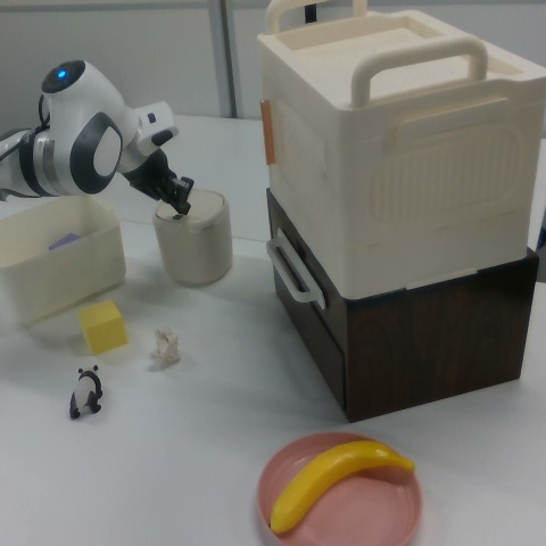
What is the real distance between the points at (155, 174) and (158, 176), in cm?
0.9
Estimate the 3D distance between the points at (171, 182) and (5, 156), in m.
0.271
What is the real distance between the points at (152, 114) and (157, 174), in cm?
9.6
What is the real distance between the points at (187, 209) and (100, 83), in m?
0.314
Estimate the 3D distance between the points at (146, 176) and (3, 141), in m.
0.223
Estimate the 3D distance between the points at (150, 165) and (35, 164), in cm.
19.6
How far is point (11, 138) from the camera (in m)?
0.975
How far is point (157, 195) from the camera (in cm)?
116.6
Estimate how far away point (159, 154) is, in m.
1.088
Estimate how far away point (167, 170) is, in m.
1.106
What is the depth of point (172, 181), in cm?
111.8
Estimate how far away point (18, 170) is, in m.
0.961
